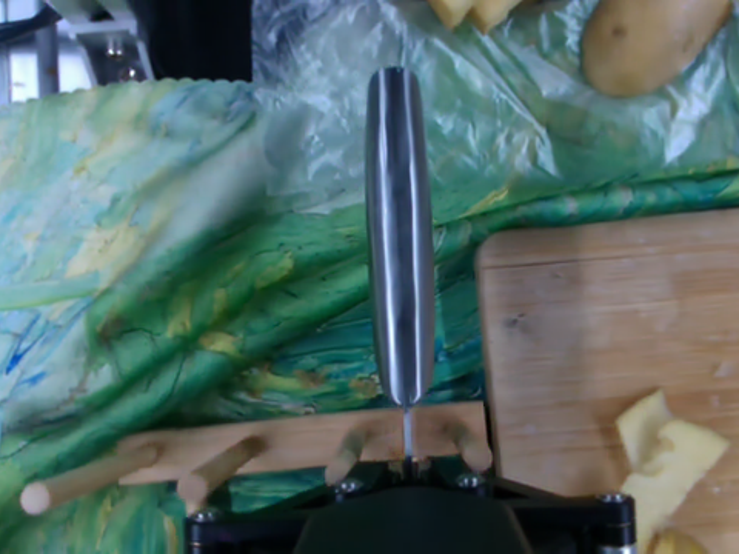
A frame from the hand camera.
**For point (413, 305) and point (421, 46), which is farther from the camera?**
point (421, 46)

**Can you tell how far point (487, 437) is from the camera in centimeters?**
29.5 cm

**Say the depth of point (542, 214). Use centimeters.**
27.9 cm

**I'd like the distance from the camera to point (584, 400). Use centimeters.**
28.7 cm

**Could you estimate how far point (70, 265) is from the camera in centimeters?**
31.7 cm

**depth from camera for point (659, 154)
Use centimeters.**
30.7 cm

